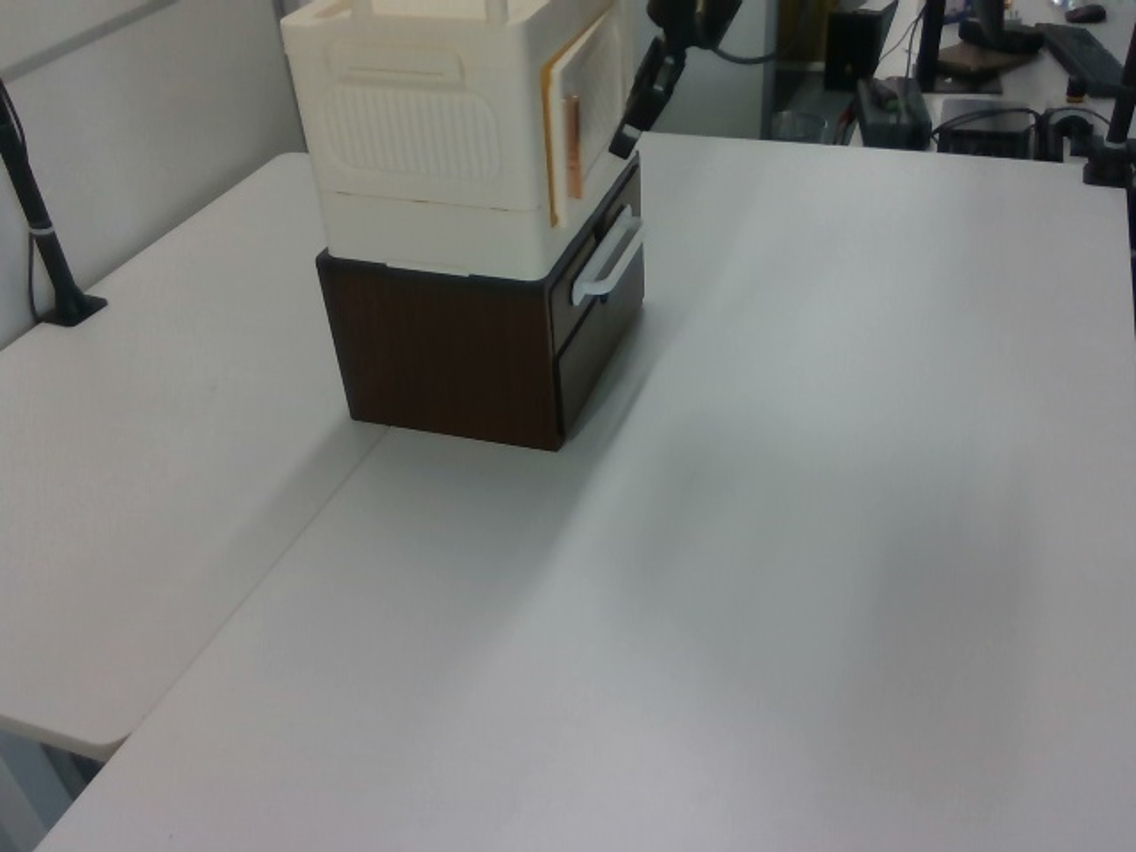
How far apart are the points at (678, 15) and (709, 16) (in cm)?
2.6
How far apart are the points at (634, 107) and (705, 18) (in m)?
0.098
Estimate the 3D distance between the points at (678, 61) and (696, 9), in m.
0.046
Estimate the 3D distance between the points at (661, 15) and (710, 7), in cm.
4.5
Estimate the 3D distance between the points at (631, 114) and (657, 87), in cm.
4.7
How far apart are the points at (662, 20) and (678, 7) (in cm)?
1.9
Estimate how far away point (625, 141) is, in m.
1.037
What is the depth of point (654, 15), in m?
0.962
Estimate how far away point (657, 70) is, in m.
0.976
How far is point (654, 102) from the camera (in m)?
0.980
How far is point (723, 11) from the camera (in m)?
0.946
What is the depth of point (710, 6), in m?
0.938
